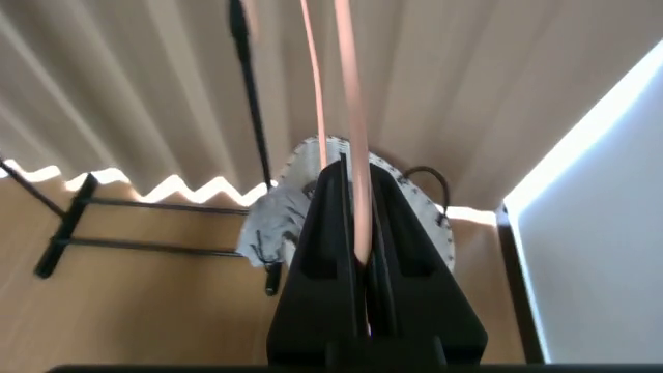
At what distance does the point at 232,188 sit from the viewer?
1.269 m

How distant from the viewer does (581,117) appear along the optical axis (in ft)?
2.862

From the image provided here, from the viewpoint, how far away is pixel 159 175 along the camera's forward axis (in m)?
1.230

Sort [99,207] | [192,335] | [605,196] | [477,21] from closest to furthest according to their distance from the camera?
[477,21] < [605,196] < [192,335] < [99,207]

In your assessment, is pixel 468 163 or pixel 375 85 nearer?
pixel 375 85

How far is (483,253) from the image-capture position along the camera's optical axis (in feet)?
4.022

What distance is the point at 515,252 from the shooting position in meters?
1.184

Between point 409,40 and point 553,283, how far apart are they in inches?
31.16

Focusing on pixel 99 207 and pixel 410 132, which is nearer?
pixel 410 132

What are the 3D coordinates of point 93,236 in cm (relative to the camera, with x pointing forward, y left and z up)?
(117.6, 84.5, -16.8)

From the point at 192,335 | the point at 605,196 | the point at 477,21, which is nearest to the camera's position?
the point at 477,21

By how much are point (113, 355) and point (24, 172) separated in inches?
32.38

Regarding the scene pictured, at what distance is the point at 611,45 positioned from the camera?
69.2cm

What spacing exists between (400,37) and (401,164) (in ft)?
1.445

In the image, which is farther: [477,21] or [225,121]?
[225,121]

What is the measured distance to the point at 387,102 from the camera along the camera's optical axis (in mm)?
865

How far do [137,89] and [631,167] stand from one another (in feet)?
3.893

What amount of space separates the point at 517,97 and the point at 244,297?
3.183 feet

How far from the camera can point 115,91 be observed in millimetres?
921

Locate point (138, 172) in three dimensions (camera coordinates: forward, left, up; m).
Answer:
(1.147, 0.668, 0.056)

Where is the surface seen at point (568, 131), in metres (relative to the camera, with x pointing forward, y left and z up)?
(0.923, -0.643, 0.159)

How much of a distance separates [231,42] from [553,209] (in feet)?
3.272

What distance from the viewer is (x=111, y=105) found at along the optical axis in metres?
0.948
